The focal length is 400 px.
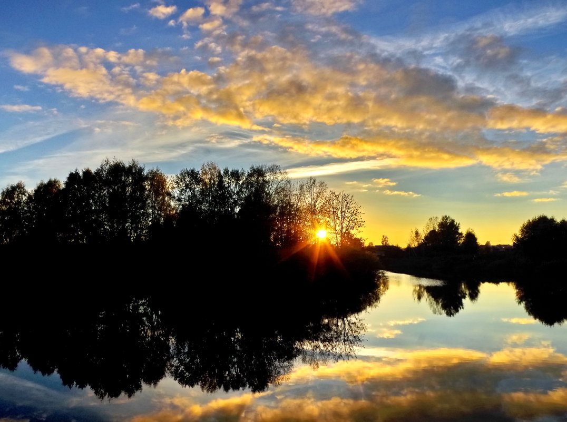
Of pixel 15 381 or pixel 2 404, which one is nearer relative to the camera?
pixel 2 404

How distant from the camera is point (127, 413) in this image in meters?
8.45

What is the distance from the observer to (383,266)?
53688 millimetres

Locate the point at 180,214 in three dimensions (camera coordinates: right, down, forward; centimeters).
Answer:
(-1134, 35, 4369)

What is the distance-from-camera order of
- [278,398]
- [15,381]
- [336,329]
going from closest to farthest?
1. [278,398]
2. [15,381]
3. [336,329]

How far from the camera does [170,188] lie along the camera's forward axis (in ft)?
174

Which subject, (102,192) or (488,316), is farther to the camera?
(102,192)

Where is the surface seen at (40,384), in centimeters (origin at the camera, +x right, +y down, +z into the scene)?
(-647, 462, 1058)

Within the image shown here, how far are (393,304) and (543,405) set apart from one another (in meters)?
19.7

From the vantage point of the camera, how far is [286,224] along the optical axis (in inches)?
1886

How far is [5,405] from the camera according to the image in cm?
891

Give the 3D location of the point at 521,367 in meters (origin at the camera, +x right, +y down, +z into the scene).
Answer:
(6.65, 4.36, 11.07)

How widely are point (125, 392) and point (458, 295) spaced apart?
95.0 ft

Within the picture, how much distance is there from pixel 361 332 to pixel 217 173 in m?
39.3

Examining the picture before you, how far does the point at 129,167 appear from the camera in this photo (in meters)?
52.2

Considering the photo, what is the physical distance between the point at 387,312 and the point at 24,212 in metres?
57.9

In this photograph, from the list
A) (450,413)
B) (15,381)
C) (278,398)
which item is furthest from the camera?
(15,381)

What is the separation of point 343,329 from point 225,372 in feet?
25.4

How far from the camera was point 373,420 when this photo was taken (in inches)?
292

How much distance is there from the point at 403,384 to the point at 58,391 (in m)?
8.55

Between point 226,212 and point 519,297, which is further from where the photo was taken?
point 226,212

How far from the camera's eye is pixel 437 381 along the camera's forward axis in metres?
9.77

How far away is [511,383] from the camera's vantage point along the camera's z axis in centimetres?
950
